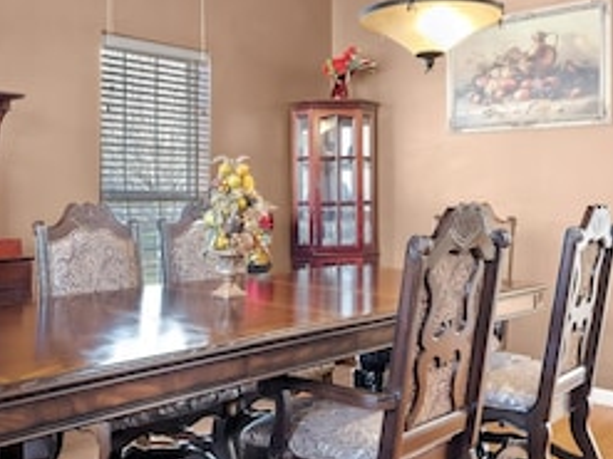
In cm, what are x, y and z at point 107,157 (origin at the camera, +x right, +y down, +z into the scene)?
(-115, -42, 421)

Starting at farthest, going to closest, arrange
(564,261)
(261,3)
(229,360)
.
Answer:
(261,3) > (564,261) > (229,360)

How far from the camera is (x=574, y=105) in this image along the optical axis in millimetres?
4457

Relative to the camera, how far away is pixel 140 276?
3231mm

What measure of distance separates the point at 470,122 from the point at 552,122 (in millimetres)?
539

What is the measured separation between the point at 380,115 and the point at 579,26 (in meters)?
1.45

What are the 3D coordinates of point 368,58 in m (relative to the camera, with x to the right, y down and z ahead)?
(0.44, -1.24, 5.35)

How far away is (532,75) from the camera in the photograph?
4605 millimetres

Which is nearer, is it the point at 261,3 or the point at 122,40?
the point at 122,40

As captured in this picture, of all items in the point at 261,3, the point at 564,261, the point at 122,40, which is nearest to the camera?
the point at 564,261

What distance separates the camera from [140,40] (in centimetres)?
428

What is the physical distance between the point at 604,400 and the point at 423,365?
111 inches

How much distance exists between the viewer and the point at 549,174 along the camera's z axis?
4.59 metres

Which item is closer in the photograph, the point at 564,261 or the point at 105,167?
the point at 564,261

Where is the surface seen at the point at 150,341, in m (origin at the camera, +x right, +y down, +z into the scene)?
(-0.41, 0.29, 1.91)

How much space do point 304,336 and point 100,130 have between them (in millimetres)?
2430

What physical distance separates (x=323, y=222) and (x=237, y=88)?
3.60 ft

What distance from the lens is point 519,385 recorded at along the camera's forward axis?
2.79 meters

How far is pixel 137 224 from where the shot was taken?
444 centimetres

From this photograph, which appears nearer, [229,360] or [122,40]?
[229,360]

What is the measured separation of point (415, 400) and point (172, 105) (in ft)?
9.87

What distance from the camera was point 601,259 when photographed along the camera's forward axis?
287cm

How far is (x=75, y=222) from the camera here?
3.08 metres
